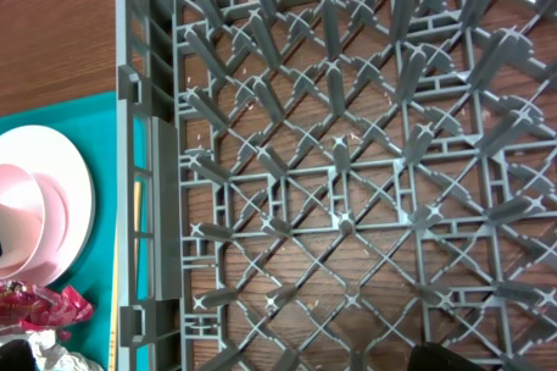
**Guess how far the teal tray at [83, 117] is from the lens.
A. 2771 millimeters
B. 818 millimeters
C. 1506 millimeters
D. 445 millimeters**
D. 445 millimeters

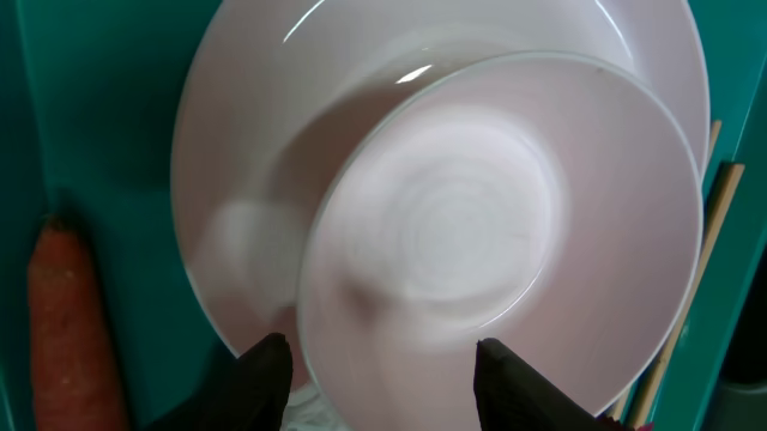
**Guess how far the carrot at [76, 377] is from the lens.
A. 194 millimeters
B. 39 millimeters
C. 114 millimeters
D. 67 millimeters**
C. 114 millimeters

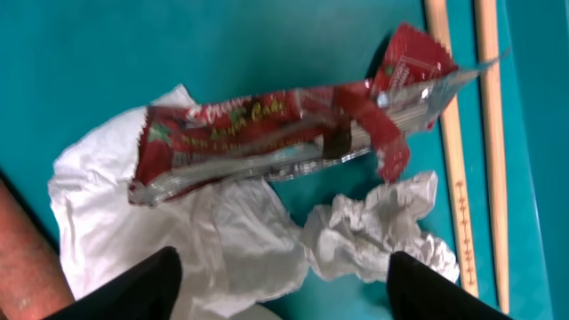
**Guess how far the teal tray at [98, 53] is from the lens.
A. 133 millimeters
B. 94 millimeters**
A. 133 millimeters

